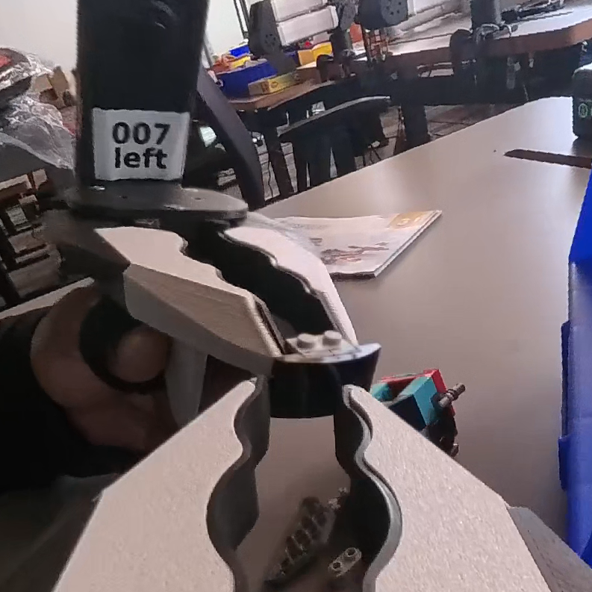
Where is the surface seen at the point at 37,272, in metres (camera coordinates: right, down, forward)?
(-1.696, -0.102, 4.146)

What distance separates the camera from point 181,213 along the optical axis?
0.805ft

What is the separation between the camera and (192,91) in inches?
10.80

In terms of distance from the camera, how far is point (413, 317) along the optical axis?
15.85 inches

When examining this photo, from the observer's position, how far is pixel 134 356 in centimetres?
20.3

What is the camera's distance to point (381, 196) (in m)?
0.672

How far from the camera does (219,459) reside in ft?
0.331

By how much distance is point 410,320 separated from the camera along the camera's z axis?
398mm

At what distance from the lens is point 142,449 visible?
26.9 centimetres

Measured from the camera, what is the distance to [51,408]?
29.0 centimetres

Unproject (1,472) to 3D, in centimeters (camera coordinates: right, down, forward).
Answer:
(-16.5, 10.0, 32.6)

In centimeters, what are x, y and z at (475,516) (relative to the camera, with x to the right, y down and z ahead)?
(2.8, 3.4, 8.8)
